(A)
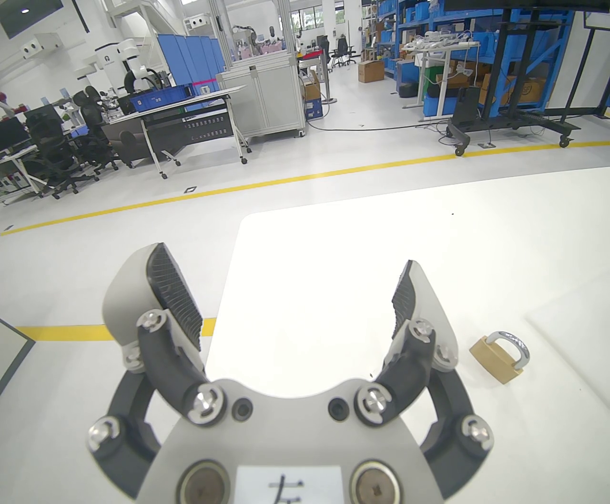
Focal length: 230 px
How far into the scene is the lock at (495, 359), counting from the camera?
Close to 8.7 in.

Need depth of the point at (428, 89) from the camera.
Roughly 100.4 in.

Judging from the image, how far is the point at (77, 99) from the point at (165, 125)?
About 62.1 in apart.

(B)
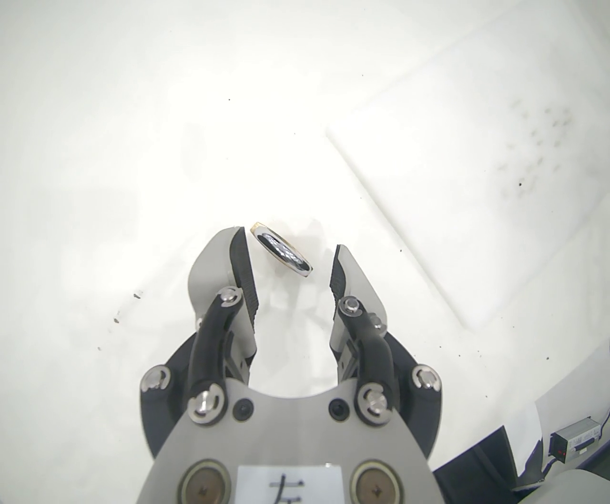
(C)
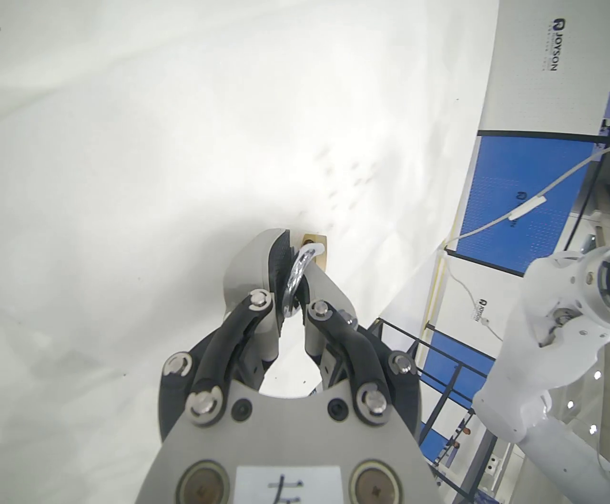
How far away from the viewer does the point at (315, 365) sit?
It's about 10.2 in away.

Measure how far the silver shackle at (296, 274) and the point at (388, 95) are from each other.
My estimate is 6.3 in.

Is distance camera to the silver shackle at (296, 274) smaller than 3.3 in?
Nope.

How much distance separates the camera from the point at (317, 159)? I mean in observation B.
About 6.6 in.

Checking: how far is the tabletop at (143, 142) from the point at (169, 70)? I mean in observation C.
The distance is about 1.1 in.

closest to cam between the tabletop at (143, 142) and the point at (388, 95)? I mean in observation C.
The tabletop at (143, 142) is the nearer one.

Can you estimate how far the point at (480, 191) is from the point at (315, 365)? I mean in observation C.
That's roughly 127.8 in.

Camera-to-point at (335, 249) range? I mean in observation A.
15.7 in, roughly.

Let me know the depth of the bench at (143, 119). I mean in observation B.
Roughly 6.1 in.

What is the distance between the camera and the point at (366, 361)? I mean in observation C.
About 2.7 in from the camera.

